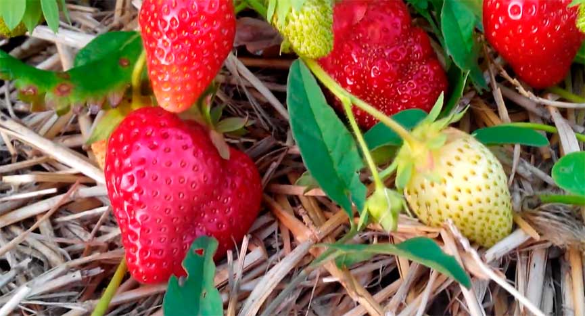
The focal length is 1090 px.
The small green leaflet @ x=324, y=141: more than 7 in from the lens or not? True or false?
true
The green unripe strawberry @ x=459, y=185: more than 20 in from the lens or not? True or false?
false
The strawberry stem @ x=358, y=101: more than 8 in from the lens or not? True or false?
true
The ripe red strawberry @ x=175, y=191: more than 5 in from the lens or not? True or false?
true
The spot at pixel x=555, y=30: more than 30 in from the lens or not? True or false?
false
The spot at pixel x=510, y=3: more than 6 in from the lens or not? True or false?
true
